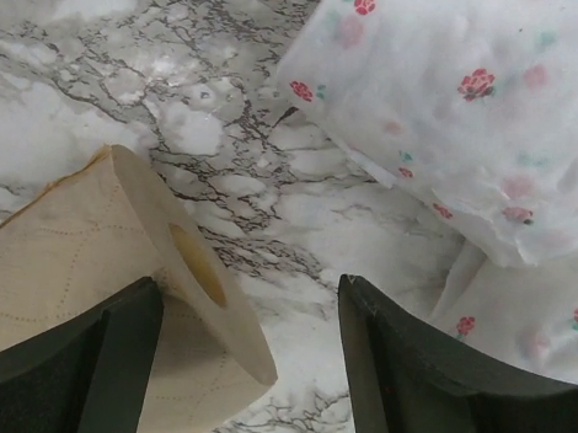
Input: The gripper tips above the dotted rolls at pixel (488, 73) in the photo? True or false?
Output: False.
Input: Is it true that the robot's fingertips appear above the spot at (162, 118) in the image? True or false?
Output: False.
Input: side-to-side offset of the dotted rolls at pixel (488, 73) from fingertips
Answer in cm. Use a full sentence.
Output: To be in line with the dotted rolls at pixel (488, 73), the fingertips should slide 6.7 cm right.
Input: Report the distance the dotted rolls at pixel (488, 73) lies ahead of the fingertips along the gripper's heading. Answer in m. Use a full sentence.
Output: The axial distance from the jaws to the dotted rolls at pixel (488, 73) is 0.034 m.
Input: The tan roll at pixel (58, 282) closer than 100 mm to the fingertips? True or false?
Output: True
